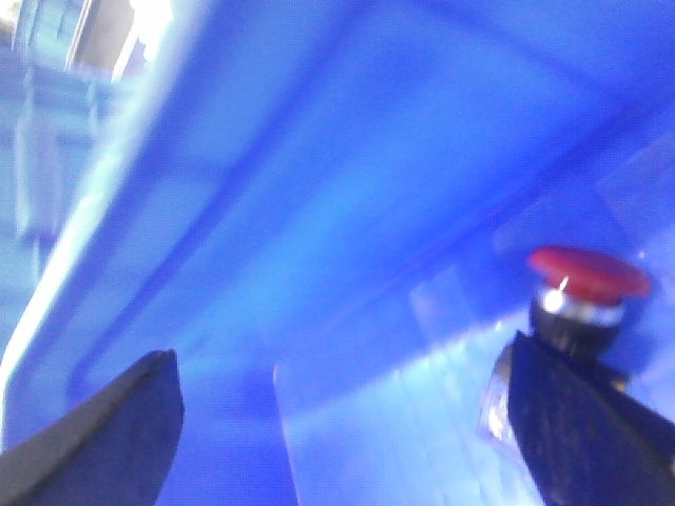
[INFO] tool-frame move to the blue bin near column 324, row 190: 0.7 cm to the left, 2.3 cm up and 8.0 cm forward.
[INFO] the red button approach depth from fingertips: 5.8 cm.
[INFO] the red button left/right of gripper: Right.
